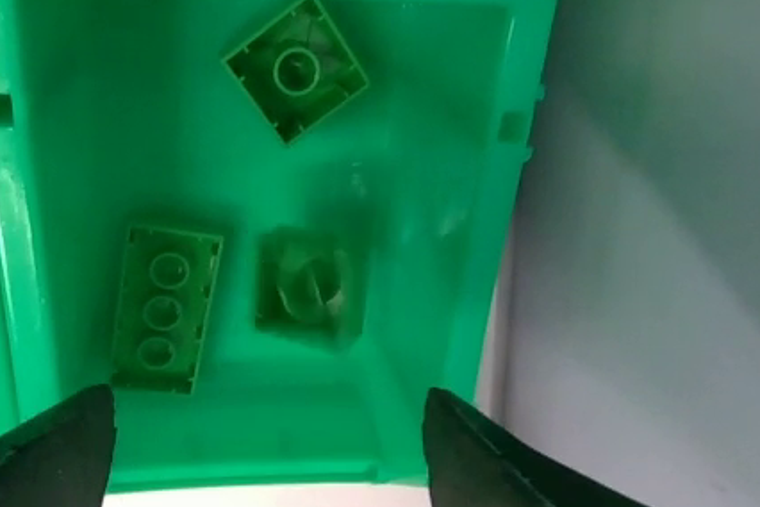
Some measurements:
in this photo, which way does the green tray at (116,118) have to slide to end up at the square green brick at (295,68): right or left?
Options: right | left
right

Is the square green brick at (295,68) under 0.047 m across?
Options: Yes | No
Yes

